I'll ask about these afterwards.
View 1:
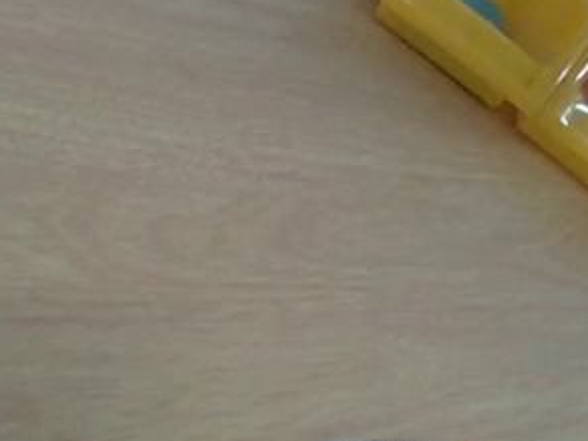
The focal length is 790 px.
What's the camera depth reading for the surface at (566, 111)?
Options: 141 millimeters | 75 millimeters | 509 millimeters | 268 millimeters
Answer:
509 millimeters
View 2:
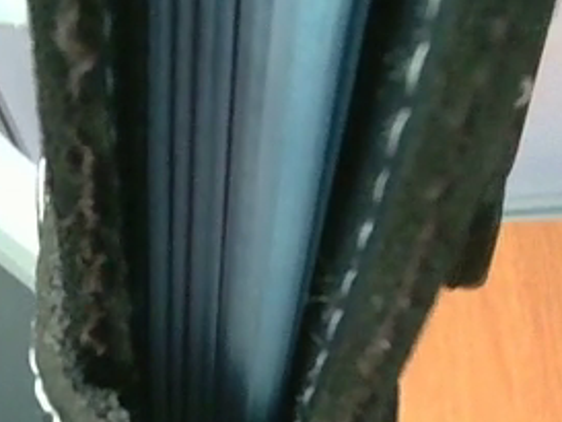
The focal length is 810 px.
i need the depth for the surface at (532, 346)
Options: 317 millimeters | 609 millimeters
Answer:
609 millimeters
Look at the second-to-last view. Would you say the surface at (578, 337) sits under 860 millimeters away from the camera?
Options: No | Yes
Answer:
Yes
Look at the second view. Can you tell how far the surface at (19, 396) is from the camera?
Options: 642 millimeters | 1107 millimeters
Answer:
642 millimeters
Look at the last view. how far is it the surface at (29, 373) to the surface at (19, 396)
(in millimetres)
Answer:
24 millimeters
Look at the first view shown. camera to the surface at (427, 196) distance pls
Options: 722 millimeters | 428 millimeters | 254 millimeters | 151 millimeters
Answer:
428 millimeters
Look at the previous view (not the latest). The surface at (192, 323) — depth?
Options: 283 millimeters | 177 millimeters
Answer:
283 millimeters
